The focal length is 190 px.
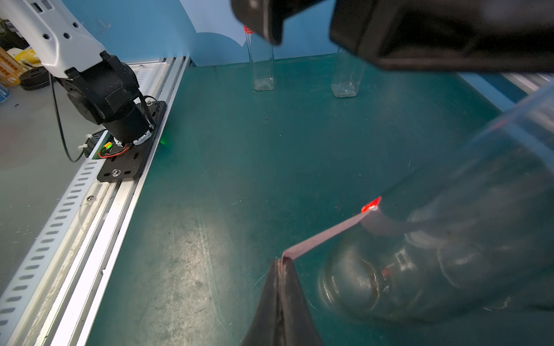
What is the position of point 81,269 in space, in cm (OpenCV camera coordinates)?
(-27.2, 13.9, 26.9)

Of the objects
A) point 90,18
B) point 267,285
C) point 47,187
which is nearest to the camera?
point 267,285

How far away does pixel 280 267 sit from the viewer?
0.278 ft

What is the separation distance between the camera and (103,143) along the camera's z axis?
16.01 inches

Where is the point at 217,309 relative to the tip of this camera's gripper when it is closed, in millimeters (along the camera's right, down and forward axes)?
(-74, 117, 141)

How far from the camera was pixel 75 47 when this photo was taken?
25.8 centimetres

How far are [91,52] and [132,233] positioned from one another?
0.819ft

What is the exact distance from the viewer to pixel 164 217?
308mm

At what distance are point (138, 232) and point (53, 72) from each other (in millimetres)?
234

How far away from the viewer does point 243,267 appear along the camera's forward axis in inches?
10.29

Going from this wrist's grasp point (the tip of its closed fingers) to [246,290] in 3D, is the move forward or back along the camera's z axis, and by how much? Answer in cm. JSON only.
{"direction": "forward", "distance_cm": 15.1}

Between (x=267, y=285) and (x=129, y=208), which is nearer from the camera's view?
(x=267, y=285)

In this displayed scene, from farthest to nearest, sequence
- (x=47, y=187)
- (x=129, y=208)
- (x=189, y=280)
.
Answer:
(x=47, y=187)
(x=129, y=208)
(x=189, y=280)

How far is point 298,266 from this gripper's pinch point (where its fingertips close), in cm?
18.5

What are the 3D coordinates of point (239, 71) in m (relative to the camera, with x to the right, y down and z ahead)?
(-0.108, -0.239, 0.553)

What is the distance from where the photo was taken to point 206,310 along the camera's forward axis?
23.6cm

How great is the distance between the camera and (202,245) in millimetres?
281

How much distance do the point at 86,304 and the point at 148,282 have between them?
75mm

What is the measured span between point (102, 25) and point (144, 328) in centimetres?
70.3

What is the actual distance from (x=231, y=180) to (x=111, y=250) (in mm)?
195

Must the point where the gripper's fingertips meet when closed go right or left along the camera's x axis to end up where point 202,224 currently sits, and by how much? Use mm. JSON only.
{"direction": "left", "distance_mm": 115}

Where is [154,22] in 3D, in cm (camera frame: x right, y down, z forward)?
(-34.4, -36.4, 54.2)

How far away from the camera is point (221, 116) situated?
0.44 metres

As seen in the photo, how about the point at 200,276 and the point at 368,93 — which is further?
the point at 368,93

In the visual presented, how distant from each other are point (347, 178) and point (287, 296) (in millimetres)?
294

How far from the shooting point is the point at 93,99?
0.29m

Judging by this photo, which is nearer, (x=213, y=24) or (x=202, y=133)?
(x=202, y=133)
